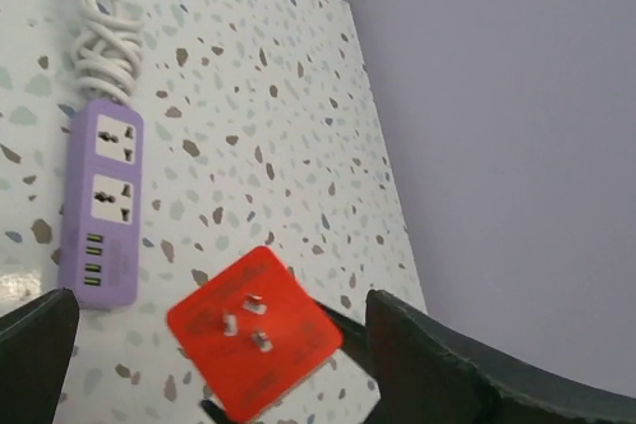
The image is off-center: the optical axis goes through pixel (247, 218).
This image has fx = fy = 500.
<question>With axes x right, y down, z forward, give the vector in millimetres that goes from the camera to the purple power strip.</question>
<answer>(-107, -34, 374)</answer>
